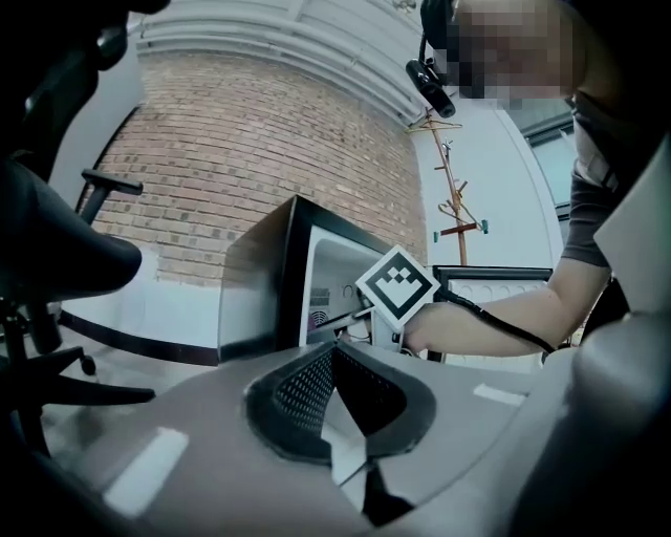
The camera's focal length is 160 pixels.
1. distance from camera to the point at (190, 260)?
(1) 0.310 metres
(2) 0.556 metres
2
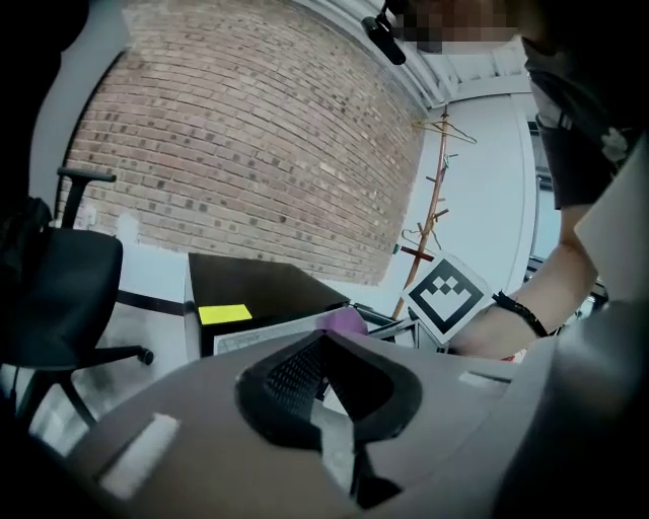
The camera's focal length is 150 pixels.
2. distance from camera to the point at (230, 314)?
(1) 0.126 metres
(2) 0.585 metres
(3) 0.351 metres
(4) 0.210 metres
4
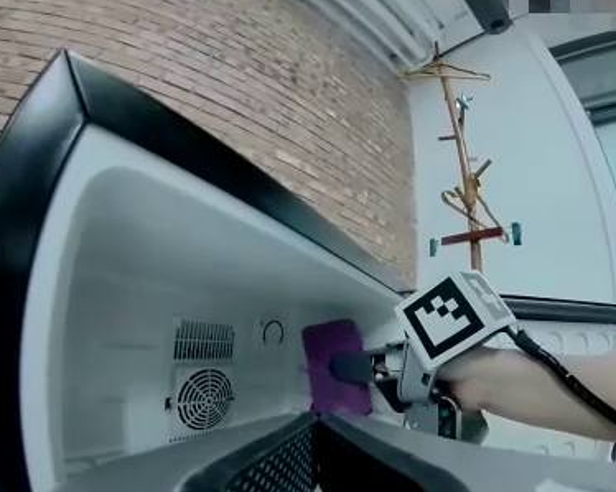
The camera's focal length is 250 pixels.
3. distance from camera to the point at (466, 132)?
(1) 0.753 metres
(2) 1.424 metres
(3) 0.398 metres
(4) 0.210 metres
2
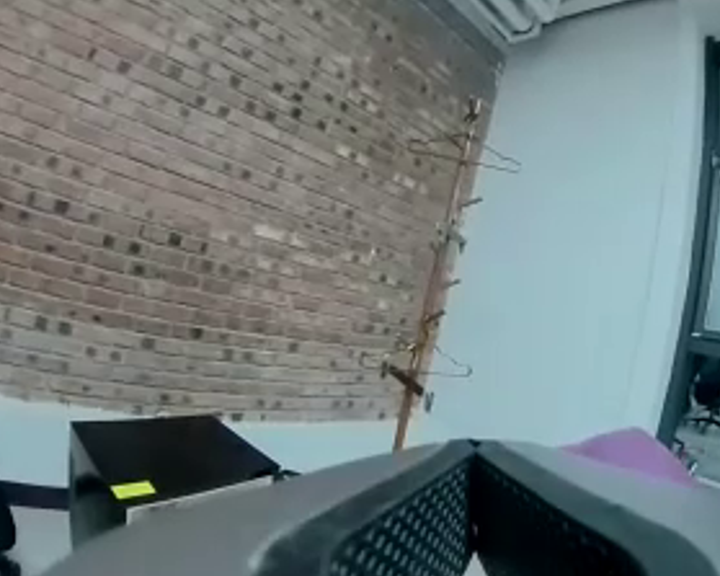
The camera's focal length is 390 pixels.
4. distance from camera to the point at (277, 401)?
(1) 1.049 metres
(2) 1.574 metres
2
